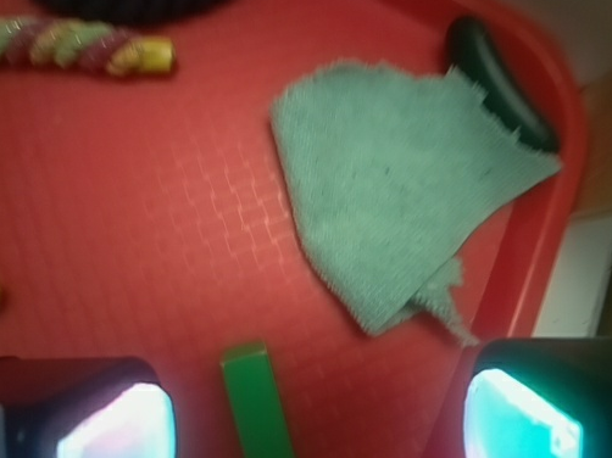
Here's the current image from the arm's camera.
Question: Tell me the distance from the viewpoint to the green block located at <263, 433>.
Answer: 11.9 centimetres.

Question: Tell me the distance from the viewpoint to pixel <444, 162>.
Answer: 16.4 centimetres.

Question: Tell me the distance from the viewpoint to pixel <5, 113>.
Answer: 14.9 centimetres.

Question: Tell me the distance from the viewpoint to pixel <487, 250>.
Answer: 16.6 centimetres.

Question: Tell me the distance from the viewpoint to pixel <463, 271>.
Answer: 16.3 centimetres.

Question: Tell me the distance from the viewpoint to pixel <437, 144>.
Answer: 16.4 centimetres.

